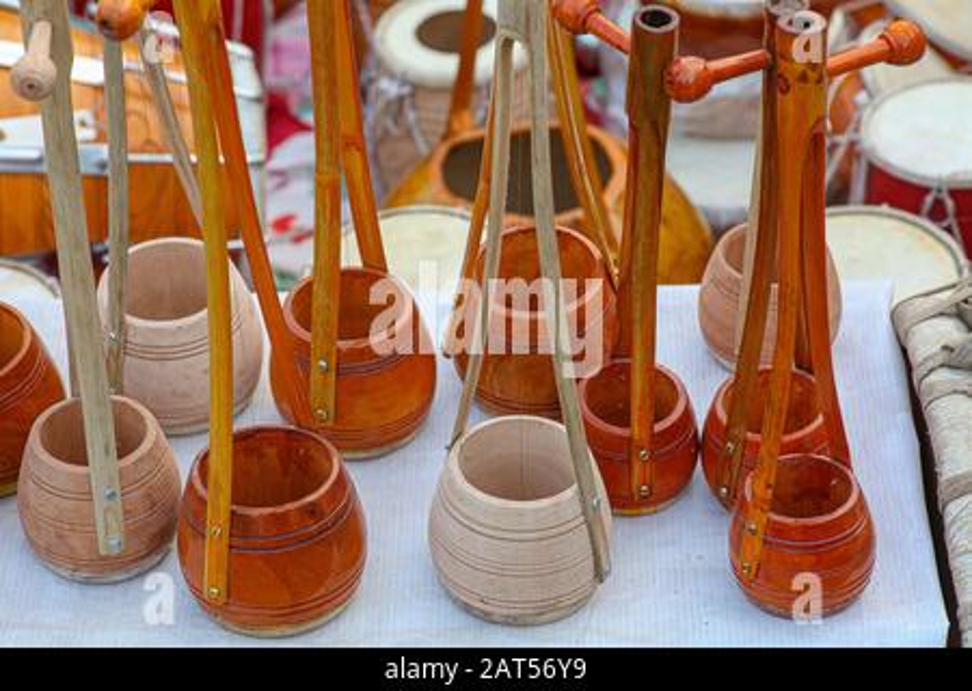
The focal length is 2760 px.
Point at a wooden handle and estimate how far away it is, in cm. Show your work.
Pixel: (644, 227)
Opposite edges: (636, 495), (653, 7)
Span in the image = √((653 − 636)² + (495 − 7)²) = 488 px
Physical span ≈ 36.0 cm
Depth = focal length × physical span / span in the image = 2760 × 36.0 / 488 = 203.6 cm
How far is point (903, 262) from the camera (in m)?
2.837
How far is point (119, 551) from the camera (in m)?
2.095
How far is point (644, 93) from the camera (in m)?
1.979
